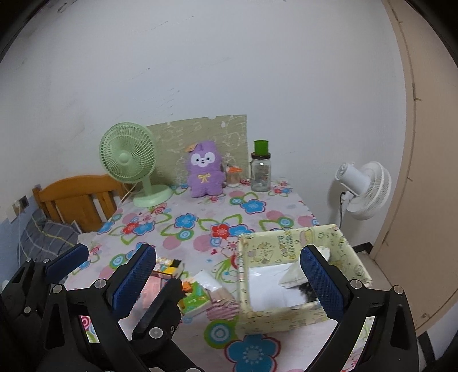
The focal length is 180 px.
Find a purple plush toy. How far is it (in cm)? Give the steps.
Position in the image: (205, 178)
Opposite edges: (188, 170), (221, 167)
Span in the image = √((221 − 188)² + (170 − 167)²) = 33 px
True span ≈ 12.7 cm
Depth = focal length × true span / span in the image = 180 × 12.7 / 33 = 69.3 cm
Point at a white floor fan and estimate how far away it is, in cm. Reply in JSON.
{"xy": [368, 185], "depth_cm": 59.8}
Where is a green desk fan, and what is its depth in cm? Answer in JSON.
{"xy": [126, 149], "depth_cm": 47.5}
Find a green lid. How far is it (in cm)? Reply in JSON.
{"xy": [261, 145], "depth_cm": 59.2}
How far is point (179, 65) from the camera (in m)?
0.549
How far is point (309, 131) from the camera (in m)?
0.696
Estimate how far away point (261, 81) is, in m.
0.597
